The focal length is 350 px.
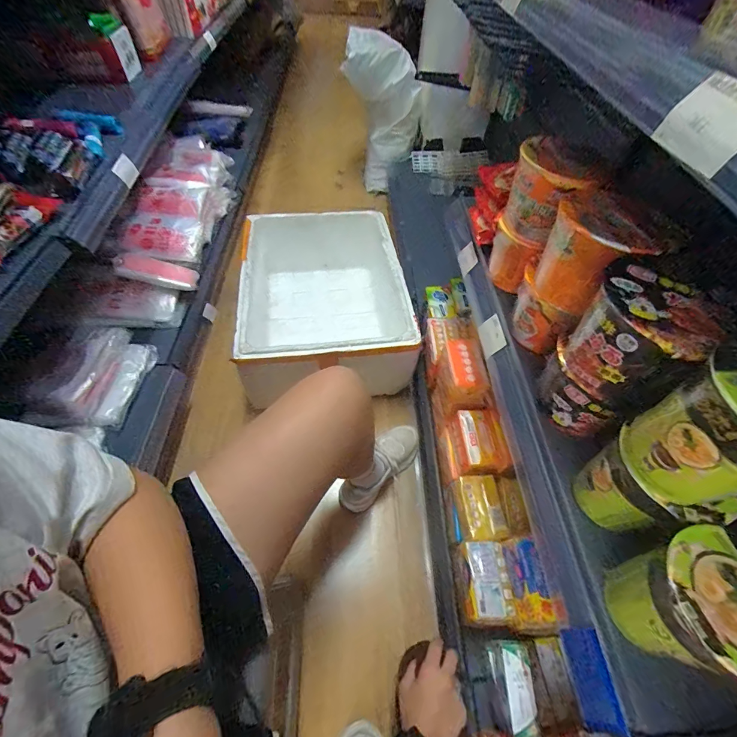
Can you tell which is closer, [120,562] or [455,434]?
[120,562]

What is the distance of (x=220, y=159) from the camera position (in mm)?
1298

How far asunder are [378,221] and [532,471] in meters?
0.958

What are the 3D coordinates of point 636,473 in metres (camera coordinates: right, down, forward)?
(0.241, 0.094, 0.317)

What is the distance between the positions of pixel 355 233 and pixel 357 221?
41mm

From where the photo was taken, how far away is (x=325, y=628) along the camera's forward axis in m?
0.752

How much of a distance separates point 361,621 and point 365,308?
35.32 inches

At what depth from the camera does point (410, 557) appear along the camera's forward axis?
80.5 centimetres

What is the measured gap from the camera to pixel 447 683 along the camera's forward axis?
1.566ft

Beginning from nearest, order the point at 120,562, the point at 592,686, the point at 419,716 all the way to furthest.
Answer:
1. the point at 120,562
2. the point at 592,686
3. the point at 419,716

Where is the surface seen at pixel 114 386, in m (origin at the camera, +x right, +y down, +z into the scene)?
(-0.585, 0.042, 0.811)

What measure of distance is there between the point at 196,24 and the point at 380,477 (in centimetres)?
218.6

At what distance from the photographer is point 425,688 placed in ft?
1.520

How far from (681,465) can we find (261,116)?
209.2 centimetres

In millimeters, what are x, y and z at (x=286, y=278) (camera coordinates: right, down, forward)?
(-293, -321, 1263)

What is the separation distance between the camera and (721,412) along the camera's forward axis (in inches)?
9.51

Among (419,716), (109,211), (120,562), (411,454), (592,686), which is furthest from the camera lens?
(411,454)

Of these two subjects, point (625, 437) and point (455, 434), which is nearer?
point (625, 437)

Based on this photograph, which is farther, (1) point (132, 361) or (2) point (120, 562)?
(1) point (132, 361)

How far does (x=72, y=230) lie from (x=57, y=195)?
0.080m

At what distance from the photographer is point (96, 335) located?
0.843m

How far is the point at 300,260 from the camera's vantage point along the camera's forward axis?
1250mm

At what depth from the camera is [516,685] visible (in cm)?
48.6
